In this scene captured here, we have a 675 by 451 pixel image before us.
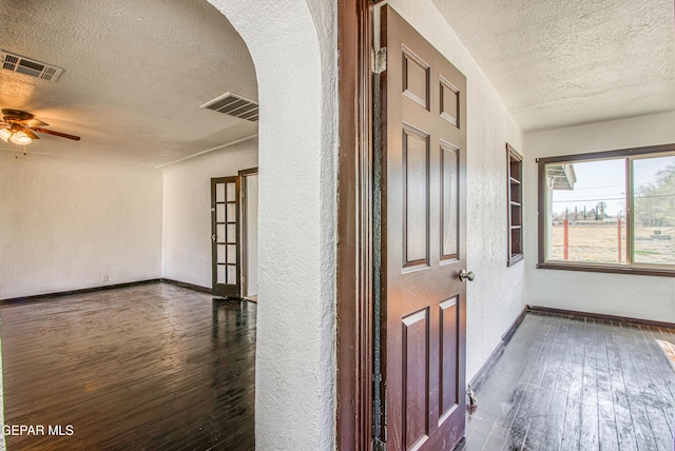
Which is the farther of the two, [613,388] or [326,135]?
[613,388]

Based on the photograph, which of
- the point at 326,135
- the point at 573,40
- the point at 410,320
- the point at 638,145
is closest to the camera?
the point at 326,135

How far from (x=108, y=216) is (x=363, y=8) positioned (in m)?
7.01

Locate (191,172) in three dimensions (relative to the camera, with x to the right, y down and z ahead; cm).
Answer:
(-290, -106, 645)

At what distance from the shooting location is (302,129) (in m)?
1.24

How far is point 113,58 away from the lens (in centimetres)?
253

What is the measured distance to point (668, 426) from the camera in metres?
2.06

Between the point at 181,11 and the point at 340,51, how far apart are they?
1.41 metres

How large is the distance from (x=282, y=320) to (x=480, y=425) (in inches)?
67.4

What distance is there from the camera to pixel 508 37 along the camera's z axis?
234 cm

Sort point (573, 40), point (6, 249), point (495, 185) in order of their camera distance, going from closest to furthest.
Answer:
point (573, 40), point (495, 185), point (6, 249)

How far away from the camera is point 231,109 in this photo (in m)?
3.69

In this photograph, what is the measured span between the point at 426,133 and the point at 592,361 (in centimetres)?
294

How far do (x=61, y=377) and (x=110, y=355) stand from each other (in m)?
0.46

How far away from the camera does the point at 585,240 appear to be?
4.47 metres

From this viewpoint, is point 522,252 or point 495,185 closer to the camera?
point 495,185

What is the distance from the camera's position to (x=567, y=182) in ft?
15.4

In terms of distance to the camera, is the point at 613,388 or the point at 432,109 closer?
the point at 432,109

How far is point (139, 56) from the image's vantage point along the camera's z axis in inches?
99.2

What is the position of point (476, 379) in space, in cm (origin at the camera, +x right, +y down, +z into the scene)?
(110, 122, 257)

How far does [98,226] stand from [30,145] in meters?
1.79

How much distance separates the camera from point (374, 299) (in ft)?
4.41

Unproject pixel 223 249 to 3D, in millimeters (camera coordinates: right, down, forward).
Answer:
(-1981, 411, 5629)
